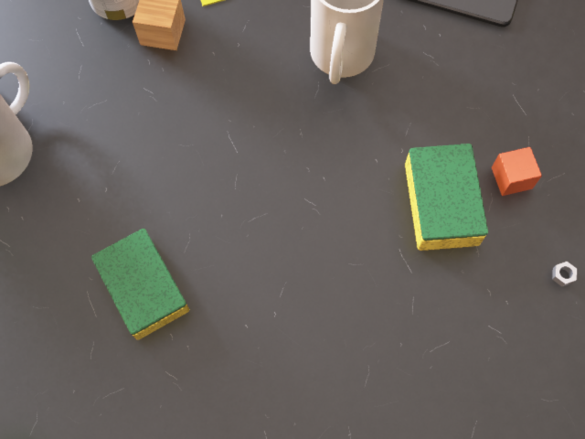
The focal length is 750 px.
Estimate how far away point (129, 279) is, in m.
0.683
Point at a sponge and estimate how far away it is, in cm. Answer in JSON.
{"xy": [140, 283], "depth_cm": 68.1}
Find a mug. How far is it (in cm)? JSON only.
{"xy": [345, 30], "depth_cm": 70.3}
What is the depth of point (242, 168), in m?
0.753
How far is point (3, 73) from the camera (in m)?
0.703
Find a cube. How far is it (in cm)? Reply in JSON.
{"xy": [515, 171], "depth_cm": 71.4}
